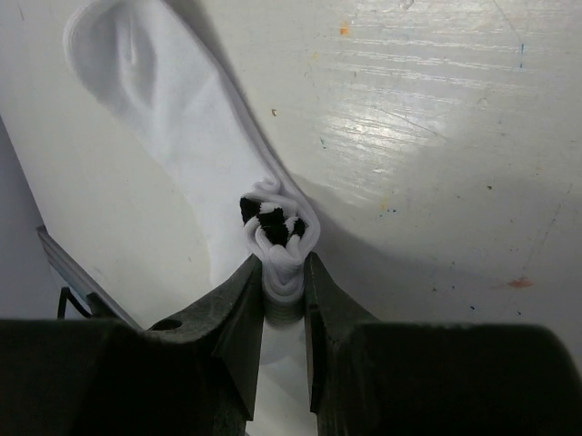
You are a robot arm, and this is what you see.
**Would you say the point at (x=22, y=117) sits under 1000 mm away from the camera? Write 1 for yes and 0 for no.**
1

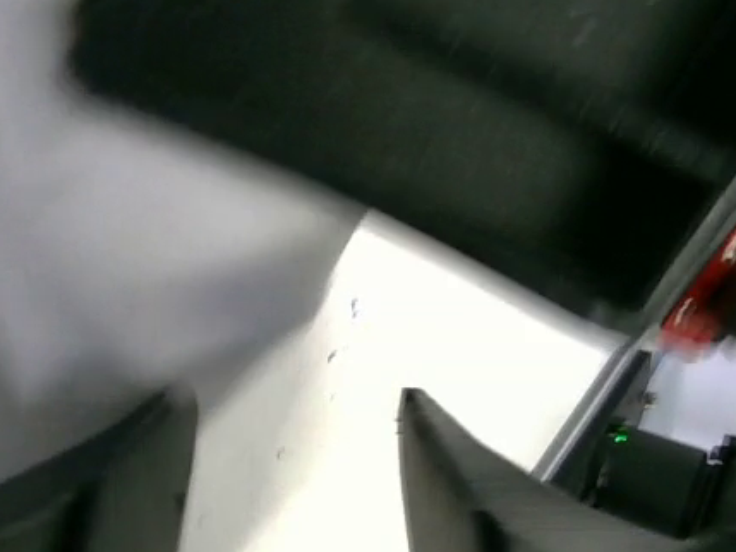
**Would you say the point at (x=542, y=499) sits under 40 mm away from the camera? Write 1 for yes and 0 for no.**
0

